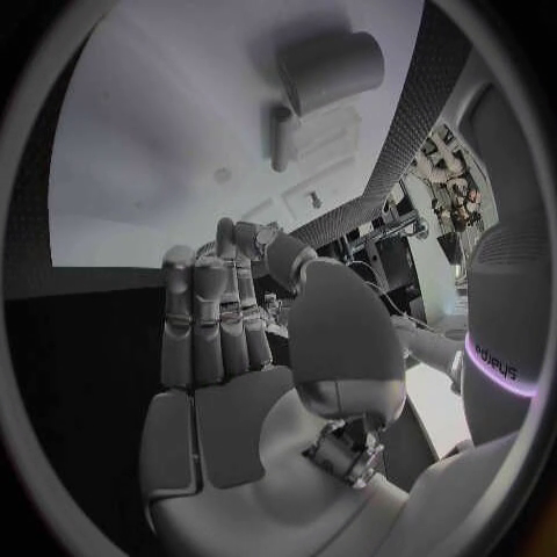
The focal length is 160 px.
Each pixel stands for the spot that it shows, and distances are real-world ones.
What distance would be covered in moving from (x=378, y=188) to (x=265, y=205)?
1.000 feet

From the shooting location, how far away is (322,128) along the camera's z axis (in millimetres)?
115

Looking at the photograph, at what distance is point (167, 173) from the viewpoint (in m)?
0.100

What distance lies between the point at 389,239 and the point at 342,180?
3.446 ft

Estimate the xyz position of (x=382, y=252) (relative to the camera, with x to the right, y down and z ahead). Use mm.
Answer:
(790, -148, 978)

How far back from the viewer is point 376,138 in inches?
5.74

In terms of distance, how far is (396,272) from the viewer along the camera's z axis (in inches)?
37.12

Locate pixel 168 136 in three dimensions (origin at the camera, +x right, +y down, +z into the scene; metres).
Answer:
(-0.073, -0.078, 0.076)

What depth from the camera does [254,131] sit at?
0.105 metres

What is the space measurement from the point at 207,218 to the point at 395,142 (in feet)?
0.956

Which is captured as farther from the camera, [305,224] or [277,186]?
[305,224]

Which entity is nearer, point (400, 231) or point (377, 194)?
point (377, 194)

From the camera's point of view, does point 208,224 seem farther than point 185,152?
Yes

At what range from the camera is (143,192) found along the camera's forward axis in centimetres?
9.9

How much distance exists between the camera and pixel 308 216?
0.315 metres

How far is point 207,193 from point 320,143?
0.412ft

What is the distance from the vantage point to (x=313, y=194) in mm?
219
